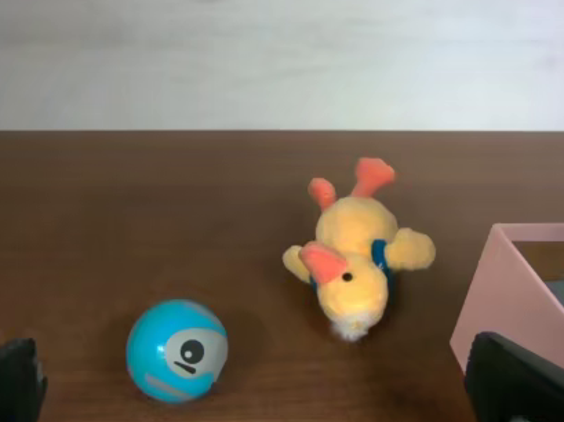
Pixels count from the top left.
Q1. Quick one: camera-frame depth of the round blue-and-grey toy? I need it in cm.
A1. 24.3 cm

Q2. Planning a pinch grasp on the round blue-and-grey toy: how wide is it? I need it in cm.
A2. 5.6 cm

